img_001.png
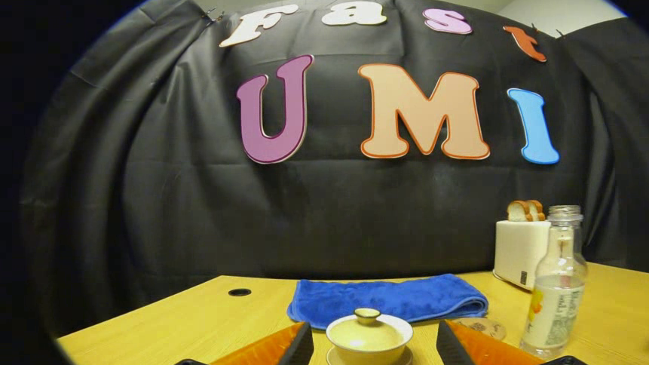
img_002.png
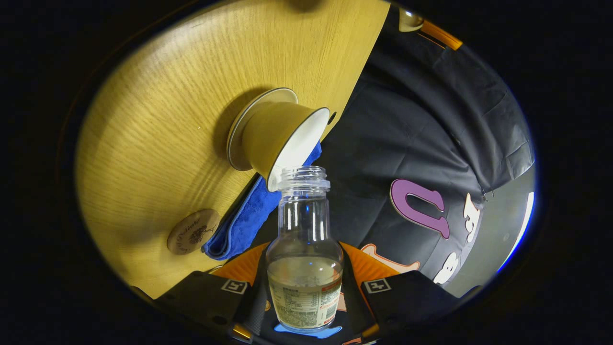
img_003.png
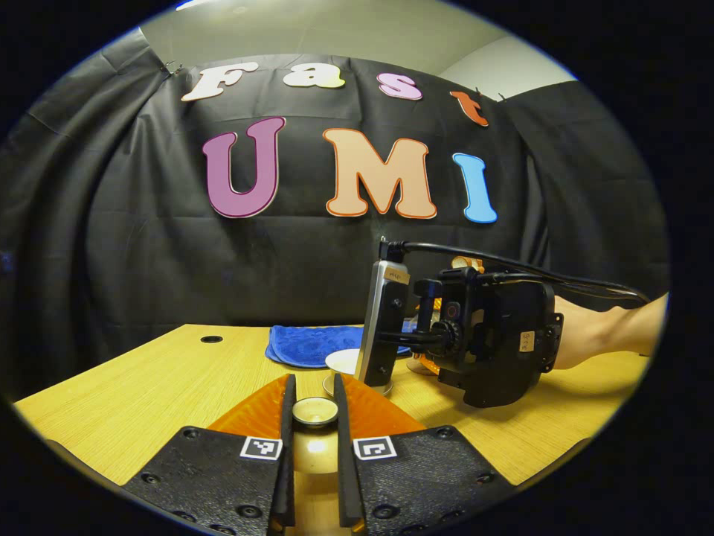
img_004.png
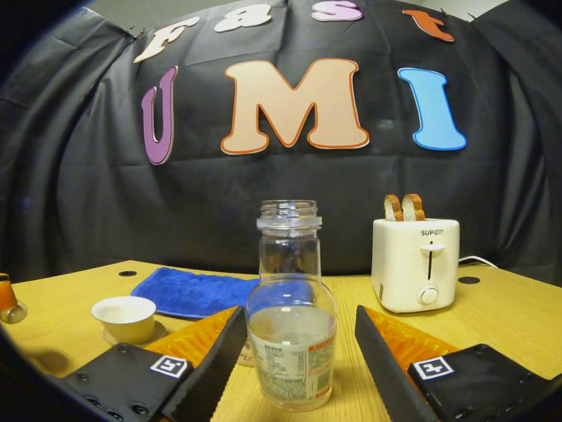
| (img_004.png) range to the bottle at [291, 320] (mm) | 116 |
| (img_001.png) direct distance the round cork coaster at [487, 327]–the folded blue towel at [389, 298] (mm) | 159 |
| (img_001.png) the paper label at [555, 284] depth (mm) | 122 |
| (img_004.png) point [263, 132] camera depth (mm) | 542 |
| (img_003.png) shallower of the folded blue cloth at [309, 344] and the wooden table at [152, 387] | wooden table |
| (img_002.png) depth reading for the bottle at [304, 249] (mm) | 89 |
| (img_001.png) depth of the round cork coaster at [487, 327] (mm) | 202 |
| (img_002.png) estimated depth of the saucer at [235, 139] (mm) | 87 |
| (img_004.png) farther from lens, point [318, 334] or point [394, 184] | point [394, 184] |
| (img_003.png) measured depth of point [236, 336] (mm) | 499 |
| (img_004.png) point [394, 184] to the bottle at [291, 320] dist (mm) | 487 |
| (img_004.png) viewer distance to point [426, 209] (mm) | 475 |
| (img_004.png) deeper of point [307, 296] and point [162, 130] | point [162, 130] |
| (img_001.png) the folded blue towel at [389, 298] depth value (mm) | 317 |
